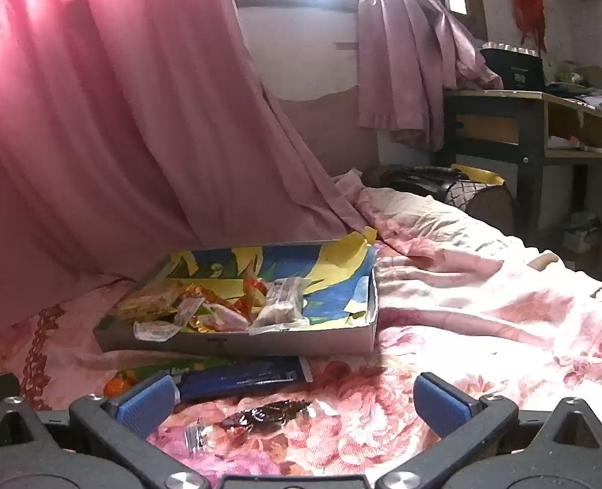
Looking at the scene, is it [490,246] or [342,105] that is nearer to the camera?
[490,246]

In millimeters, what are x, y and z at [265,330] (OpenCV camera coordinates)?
(-37, 87, 369)

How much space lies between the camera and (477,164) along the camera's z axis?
0.922 m

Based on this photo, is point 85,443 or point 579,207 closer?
point 85,443

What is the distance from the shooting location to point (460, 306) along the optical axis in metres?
0.452

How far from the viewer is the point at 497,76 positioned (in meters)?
0.782

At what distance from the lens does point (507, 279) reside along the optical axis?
17.14 inches

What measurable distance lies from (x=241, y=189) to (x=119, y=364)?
466 millimetres

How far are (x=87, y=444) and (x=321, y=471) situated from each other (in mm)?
247

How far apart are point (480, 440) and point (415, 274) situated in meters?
0.472

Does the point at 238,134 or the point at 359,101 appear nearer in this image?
the point at 238,134

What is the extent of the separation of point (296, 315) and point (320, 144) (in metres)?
0.621

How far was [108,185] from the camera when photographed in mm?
643

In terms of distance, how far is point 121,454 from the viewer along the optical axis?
0.189ft

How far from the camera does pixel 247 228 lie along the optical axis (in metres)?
0.774

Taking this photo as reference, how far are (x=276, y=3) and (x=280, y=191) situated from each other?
47.9cm

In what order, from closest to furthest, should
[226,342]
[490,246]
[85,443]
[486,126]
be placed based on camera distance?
[85,443]
[226,342]
[490,246]
[486,126]

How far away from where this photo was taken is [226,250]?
63.2 cm

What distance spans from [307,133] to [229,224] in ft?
1.003

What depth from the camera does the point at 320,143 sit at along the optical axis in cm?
90.8

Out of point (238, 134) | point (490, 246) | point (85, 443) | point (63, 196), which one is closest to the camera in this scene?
point (85, 443)

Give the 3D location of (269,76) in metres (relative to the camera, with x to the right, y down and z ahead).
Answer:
(-0.073, -0.399, 0.810)

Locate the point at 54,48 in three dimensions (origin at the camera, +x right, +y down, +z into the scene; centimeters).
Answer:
(-46.5, -39.5, 52.2)
